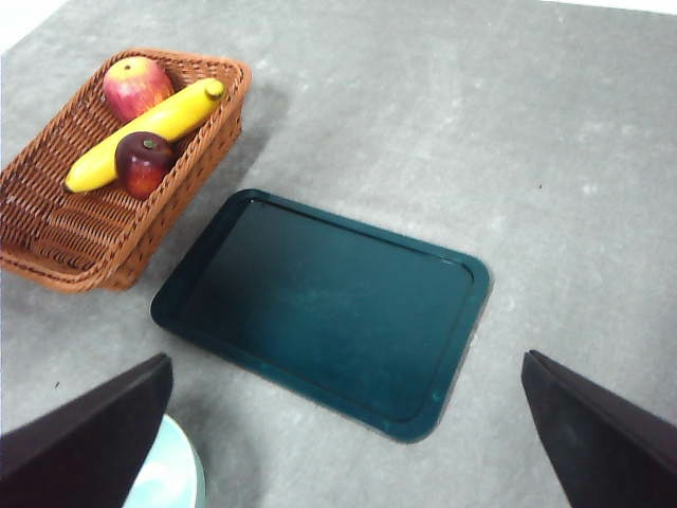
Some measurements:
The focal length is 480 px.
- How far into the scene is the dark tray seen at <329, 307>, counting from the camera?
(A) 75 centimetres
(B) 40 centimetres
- (B)
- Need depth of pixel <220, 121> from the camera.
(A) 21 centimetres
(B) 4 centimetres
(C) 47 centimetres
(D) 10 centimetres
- (C)
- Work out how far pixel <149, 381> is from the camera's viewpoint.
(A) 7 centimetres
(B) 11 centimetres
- (B)
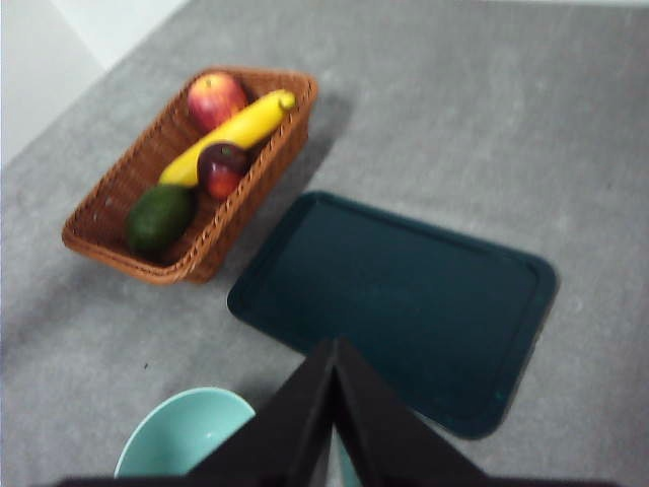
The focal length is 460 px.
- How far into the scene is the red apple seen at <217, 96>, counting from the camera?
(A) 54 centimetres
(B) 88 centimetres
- (A)
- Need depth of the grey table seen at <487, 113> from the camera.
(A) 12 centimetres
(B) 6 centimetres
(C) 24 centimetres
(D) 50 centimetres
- (D)
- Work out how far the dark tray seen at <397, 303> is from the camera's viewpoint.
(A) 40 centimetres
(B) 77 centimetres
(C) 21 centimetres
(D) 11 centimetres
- (A)
